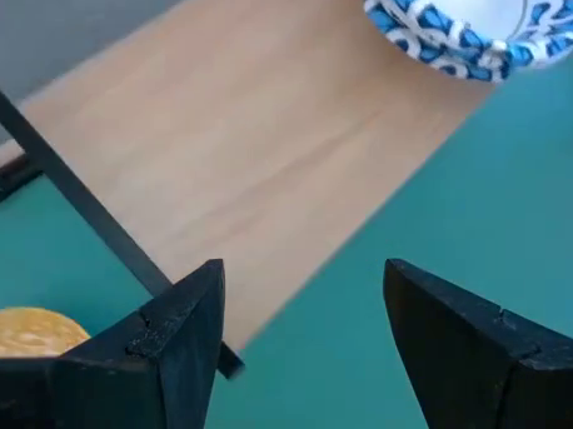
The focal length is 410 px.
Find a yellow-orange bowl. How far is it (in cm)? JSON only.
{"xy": [15, 333], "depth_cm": 31.6}
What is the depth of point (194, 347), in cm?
7.6
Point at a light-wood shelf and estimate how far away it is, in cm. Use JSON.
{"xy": [240, 154], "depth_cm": 27.1}
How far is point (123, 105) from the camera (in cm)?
25.2
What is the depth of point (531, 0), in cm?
30.3
